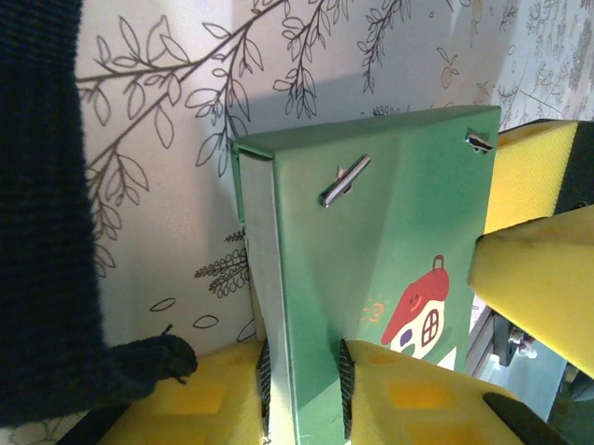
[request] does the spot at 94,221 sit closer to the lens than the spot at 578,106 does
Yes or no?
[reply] Yes
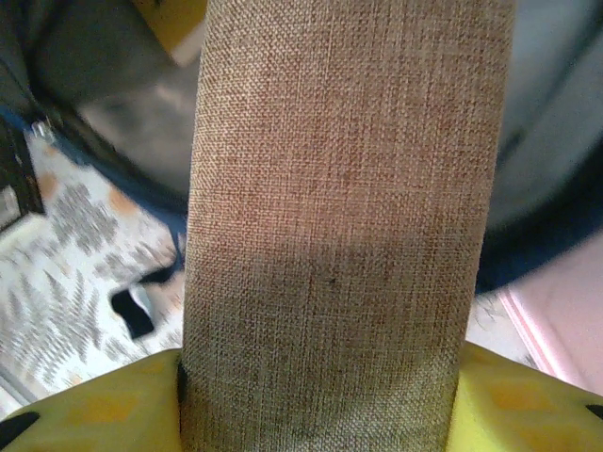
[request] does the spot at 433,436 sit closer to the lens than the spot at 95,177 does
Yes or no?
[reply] Yes
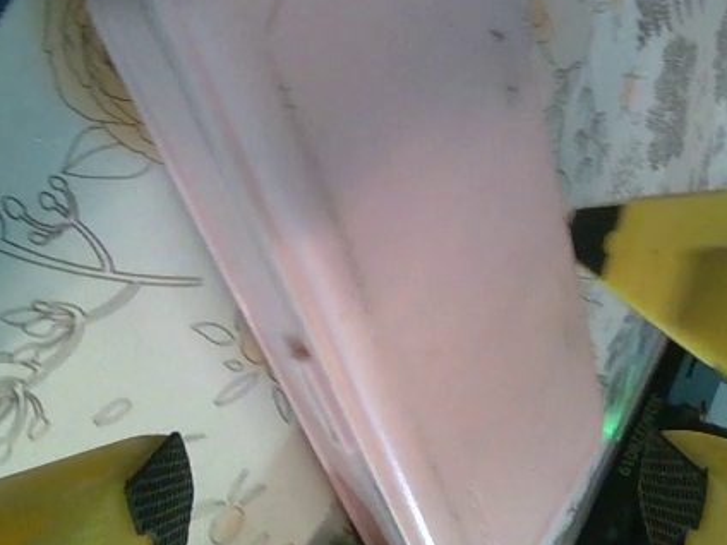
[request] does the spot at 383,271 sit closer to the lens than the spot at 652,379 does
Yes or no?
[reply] Yes
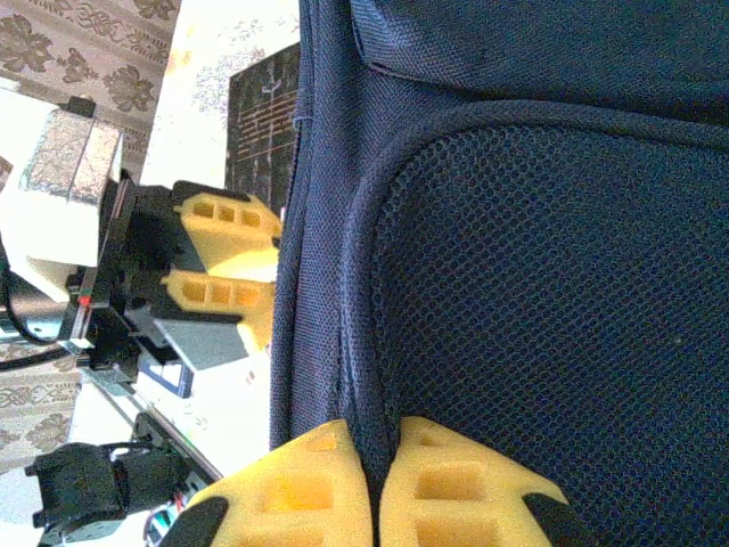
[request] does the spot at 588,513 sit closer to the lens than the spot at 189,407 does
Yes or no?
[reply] Yes
